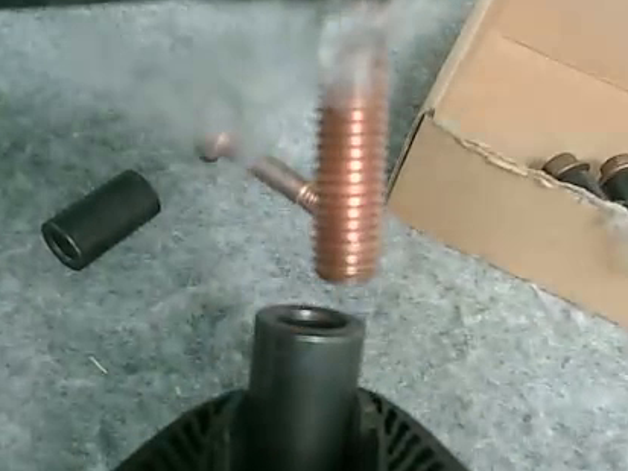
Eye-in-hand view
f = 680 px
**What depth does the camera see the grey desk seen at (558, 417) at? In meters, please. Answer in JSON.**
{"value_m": 0.216}

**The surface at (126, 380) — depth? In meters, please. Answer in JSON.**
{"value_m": 0.195}

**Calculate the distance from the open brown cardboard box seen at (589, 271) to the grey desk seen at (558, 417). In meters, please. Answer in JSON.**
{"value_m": 0.052}

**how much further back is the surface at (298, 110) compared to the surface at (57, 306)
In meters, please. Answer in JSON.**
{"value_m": 0.080}

